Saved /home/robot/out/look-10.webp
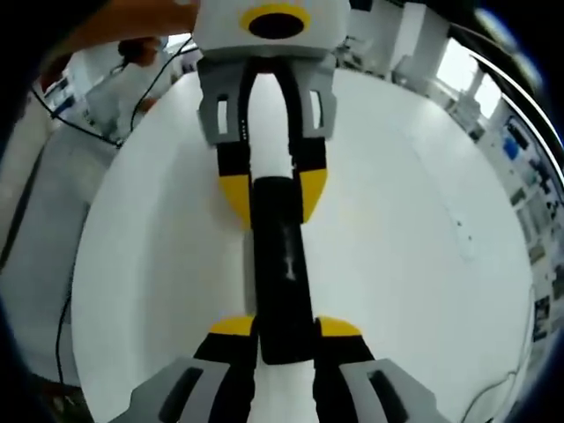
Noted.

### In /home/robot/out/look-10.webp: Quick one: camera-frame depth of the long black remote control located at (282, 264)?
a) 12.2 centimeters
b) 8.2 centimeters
a

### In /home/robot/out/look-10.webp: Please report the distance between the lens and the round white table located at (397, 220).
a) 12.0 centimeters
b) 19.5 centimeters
b

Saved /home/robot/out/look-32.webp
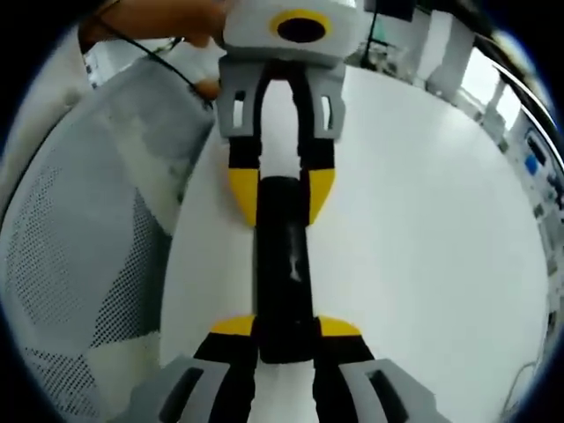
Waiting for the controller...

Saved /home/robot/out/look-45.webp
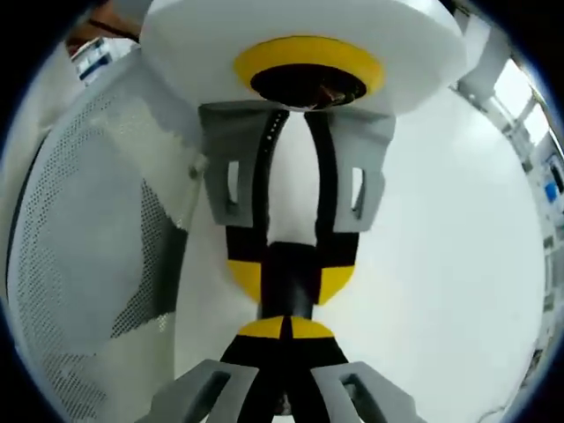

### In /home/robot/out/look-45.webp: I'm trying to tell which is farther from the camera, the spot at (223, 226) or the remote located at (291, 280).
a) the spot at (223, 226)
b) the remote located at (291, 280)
a

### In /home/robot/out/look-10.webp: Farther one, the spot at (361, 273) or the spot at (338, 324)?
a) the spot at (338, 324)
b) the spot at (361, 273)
b

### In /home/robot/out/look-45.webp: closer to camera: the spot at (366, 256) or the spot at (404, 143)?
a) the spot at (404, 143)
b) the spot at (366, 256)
b

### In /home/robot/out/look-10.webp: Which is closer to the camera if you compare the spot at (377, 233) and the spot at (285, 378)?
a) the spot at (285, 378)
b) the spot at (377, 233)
a

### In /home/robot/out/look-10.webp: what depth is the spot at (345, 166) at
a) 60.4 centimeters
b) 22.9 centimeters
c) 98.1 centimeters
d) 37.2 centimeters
b

